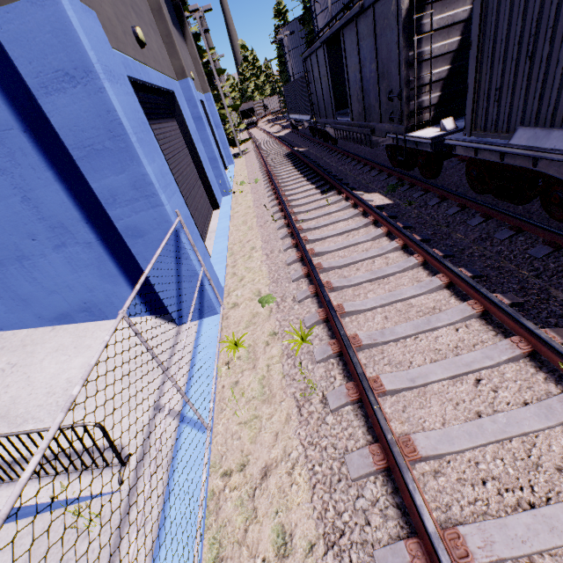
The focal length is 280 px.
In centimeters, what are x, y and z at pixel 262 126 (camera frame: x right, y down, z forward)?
(-349, -2866, 5197)

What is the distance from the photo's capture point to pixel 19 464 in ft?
10.7

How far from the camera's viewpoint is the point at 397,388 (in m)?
3.37

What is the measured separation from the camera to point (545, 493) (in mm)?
2379

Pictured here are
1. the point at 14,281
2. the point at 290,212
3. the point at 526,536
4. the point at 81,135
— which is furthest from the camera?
the point at 290,212

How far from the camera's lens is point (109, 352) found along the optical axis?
5363mm

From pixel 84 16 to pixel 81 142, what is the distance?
5.07 feet

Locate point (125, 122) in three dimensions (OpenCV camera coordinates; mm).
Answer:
(-2230, -2267, 4020)

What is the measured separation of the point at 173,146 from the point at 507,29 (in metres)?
8.70

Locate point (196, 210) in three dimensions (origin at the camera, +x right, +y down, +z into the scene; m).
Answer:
(-2.96, -2.47, 9.80)

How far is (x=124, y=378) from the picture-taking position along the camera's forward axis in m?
4.81

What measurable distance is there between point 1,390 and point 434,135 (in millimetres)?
10299

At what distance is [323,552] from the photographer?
2.50m

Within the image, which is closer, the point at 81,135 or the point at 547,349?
the point at 547,349

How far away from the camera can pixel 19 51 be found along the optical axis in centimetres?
349

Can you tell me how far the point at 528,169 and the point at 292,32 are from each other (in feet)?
144

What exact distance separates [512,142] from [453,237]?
1.87 m

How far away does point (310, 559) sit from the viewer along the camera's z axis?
8.15ft

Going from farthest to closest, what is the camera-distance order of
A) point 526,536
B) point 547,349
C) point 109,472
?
1. point 109,472
2. point 547,349
3. point 526,536

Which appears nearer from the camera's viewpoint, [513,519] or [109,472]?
[513,519]

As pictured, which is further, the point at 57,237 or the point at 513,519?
the point at 57,237

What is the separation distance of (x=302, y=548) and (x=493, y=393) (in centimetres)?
254

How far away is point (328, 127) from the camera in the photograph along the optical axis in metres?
15.5
